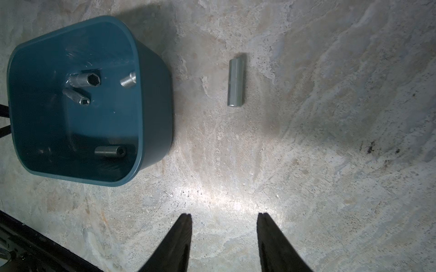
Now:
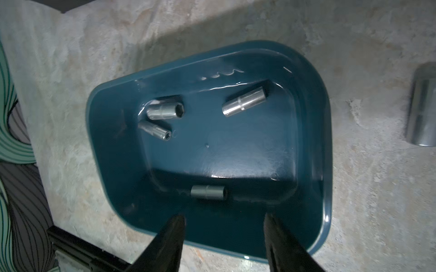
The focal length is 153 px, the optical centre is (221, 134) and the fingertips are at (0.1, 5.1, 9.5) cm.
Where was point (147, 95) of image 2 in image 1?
[73, 66]
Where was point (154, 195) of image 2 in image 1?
[69, 154]
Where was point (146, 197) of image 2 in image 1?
[62, 155]
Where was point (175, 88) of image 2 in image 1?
[92, 62]
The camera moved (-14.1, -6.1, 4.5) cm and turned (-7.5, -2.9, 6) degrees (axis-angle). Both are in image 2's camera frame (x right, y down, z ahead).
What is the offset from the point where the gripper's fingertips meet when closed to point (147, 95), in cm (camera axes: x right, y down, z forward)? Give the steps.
In image 1: (73, 66)
Lens distortion: small
With the camera's turn undone = (73, 66) rotated by (7.5, 2.9, -6) degrees = (72, 61)
Disparity in x = 72 - 147 = -75 px
Pixels from centre = 72 - 221 = -149 px
Depth = (focal length · move right - pixels from centre · move ahead) / disparity = (153 · (-14.1) - (-149) · 4.5) / (-75) = (-2157.3 - (-670.5)) / (-75) = -1486.8 / (-75) = 19.8 cm
Right of the camera ≈ -9.6 cm
Down from the camera ≈ -4.7 cm
From the fingertips = (right, down, depth) - fingertips = (-9.6, -4.7, 19.8) - (0.1, 5.1, 9.5) = (-9.7, -9.8, 10.3) cm
Between the fingers? no
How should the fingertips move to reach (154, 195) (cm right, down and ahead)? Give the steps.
In image 1: (69, 154)
Lens distortion: small
With the camera's turn undone = (69, 154) rotated by (7.5, 2.9, -6) degrees = (87, 148)
Disparity in x = 87 - 154 = -67 px
Pixels from centre = 87 - 221 = -134 px
Depth = (focal length · move right - pixels from centre · move ahead) / disparity = (153 · (-14.1) - (-134) · 4.5) / (-67) = (-2157.3 - (-603)) / (-67) = -1554.3 / (-67) = 23.2 cm
Right of the camera ≈ -10.2 cm
Down from the camera ≈ 8.7 cm
From the fingertips = (right, down, depth) - fingertips = (-10.2, 8.7, 23.2) - (0.1, 5.1, 9.5) = (-10.3, 3.6, 13.7) cm
Between the fingers? no
